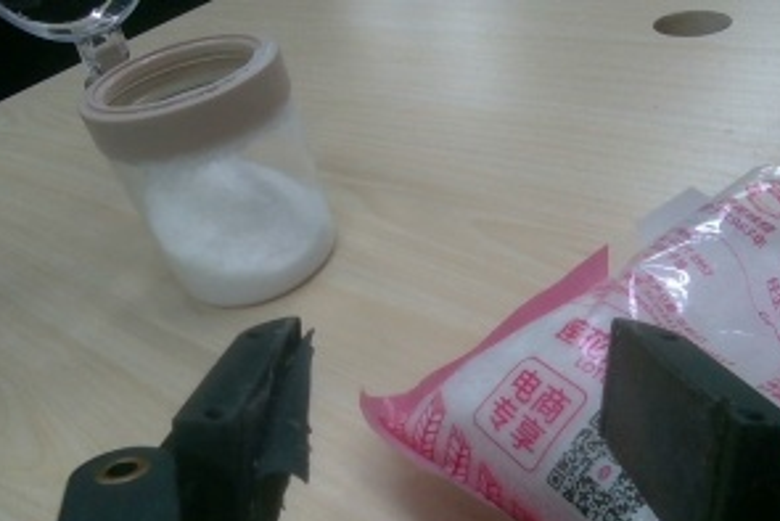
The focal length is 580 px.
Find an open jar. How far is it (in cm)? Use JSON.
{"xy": [212, 170], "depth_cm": 20.8}
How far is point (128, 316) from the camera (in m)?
0.266
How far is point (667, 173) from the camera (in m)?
0.271
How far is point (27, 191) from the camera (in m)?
0.383
